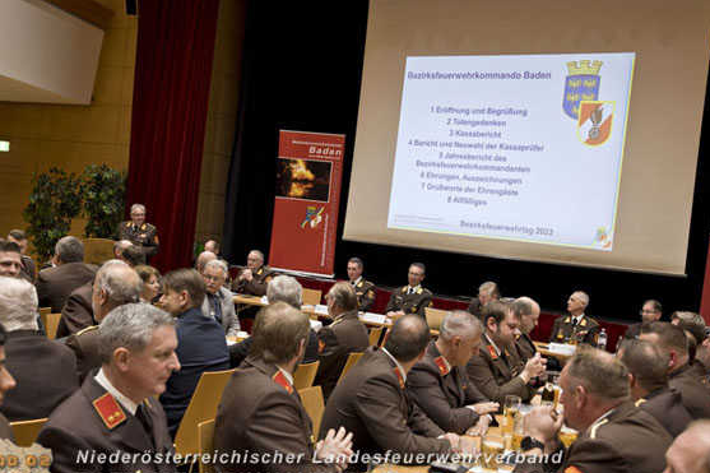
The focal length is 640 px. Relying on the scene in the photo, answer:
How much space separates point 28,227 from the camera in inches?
433

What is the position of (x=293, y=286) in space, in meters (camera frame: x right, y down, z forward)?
(-0.45, 0.36, 4.70)

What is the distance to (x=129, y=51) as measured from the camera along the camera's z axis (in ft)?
35.4

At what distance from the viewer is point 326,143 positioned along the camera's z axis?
32.4 ft

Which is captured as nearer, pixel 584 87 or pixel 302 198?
pixel 584 87

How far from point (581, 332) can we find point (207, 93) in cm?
654

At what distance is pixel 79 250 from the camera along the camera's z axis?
5.57 m

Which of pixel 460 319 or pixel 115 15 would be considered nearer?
pixel 460 319

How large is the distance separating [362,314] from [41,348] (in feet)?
16.9

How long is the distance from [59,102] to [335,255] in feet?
17.6

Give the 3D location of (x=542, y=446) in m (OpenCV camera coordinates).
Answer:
(0.75, 0.84, 2.54)

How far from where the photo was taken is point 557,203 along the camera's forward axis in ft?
26.6

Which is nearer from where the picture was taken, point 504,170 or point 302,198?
point 504,170

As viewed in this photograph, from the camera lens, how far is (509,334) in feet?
14.1

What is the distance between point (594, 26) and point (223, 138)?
19.7 ft

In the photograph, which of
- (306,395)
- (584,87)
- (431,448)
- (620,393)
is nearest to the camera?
(620,393)

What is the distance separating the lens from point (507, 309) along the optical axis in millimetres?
4337

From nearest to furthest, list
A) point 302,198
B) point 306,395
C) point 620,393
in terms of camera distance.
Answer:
point 620,393, point 306,395, point 302,198

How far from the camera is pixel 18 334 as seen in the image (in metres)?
2.55

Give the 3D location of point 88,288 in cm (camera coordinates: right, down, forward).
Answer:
(-165, 32, 400)

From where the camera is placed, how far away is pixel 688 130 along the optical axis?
751 centimetres

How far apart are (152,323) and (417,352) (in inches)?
50.9

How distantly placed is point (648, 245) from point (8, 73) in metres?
8.90
